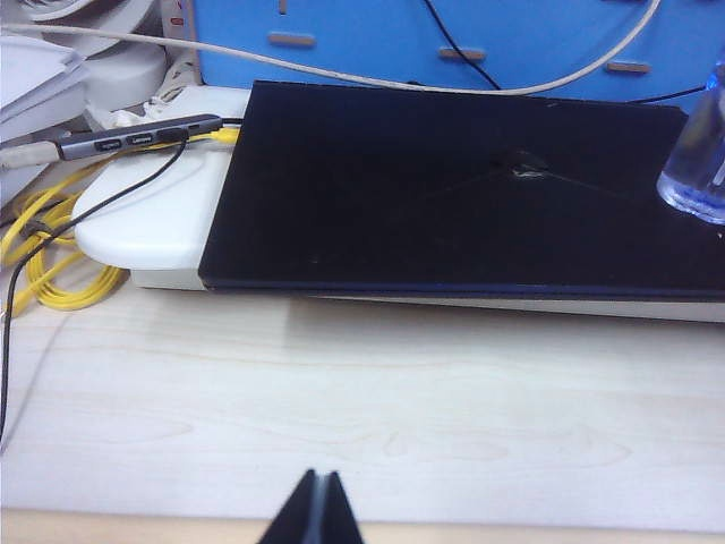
Which lies at a shorter distance from the camera: the surface at (436,334) or the surface at (327,51)? Use a full sentence.
Of the surface at (436,334) and the surface at (327,51), the camera is closer to the surface at (436,334).
From where this photo was taken, how far away is the surface at (484,110)? In metres, please. Use a full sentence.
The estimated depth of the surface at (484,110) from the camera is 0.405 meters.
What's the distance to the surface at (589,308) from the camera position? In metres, please. Use a full sentence.
The surface at (589,308) appears at a camera distance of 0.300 meters.
How far is the surface at (327,51) to the surface at (290,478)? In metres, please. Use a full sentence.
Measured point to point, the surface at (327,51) and the surface at (290,478) are 0.369 meters apart.
Could you estimate how far the surface at (290,478) is from the camera? In metres, please. Use a full sentence.
The surface at (290,478) has a depth from the camera of 0.242 meters.
